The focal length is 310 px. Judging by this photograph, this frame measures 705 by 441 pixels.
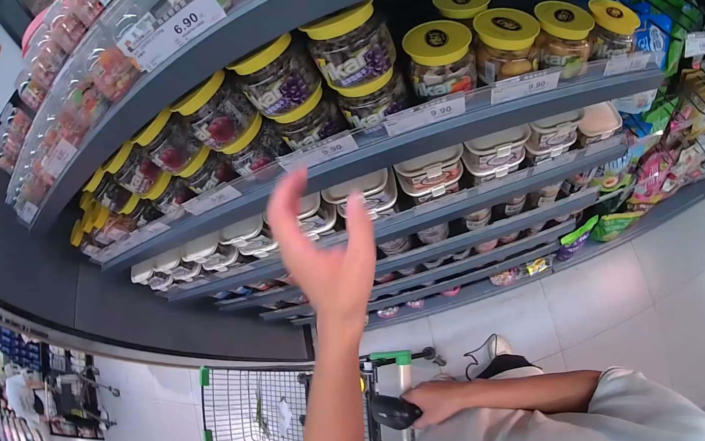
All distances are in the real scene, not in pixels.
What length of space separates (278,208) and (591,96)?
1.420 ft

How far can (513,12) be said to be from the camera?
279 mm

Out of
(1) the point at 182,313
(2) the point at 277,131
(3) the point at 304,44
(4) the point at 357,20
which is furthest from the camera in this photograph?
(1) the point at 182,313

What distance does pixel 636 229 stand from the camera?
105.2 cm

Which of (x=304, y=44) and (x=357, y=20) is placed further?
(x=304, y=44)

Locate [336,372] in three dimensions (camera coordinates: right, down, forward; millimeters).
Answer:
(-20, 159, 294)

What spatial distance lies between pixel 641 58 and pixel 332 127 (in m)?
0.466

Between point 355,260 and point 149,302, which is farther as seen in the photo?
point 149,302

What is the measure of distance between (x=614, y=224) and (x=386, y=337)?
3.811 ft

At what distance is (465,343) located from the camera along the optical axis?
135.3 centimetres

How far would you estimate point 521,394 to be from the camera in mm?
359

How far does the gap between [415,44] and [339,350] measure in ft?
1.130

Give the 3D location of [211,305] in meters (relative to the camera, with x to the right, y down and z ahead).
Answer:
(-0.486, 0.289, 0.940)

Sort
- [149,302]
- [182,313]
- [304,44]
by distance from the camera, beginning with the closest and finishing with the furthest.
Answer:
[304,44]
[149,302]
[182,313]

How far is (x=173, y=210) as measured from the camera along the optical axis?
43.2cm

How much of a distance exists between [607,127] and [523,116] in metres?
0.252

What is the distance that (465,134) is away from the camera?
37.9cm

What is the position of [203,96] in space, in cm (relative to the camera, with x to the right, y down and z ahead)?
(-17.0, -13.3, 29.3)

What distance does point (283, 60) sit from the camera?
11.25 inches

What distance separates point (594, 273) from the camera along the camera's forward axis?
3.868 feet

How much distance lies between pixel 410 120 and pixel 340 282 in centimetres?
20.5

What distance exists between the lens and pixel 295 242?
0.260 metres
